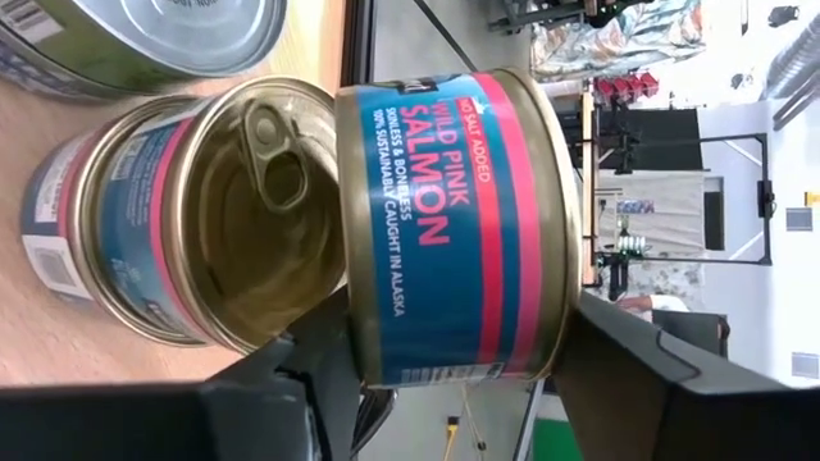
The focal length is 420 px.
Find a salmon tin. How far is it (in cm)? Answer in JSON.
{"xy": [449, 224], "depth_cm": 7.8}
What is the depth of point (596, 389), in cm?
7.7
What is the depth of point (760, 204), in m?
3.100
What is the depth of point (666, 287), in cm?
342.1
